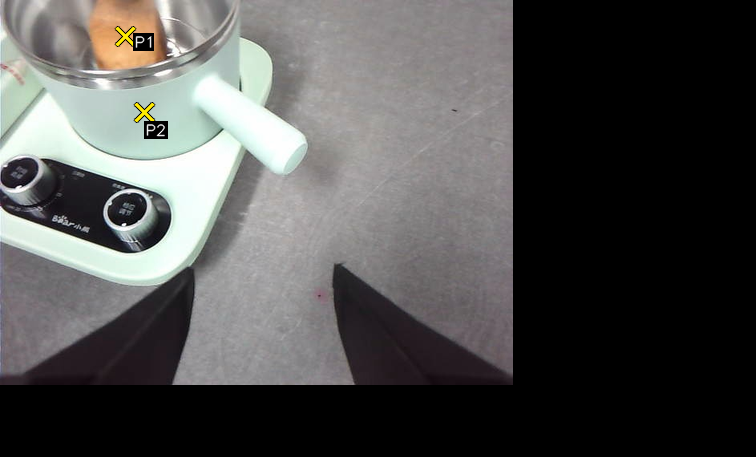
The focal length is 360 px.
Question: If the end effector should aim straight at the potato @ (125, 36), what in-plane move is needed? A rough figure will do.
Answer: 4in to the left, 3in up

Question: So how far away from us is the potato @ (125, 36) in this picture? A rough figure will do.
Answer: 10in

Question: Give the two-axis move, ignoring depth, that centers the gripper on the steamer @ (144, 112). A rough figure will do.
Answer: 3in to the left, 1in up

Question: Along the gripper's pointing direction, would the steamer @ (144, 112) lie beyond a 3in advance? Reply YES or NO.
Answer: YES

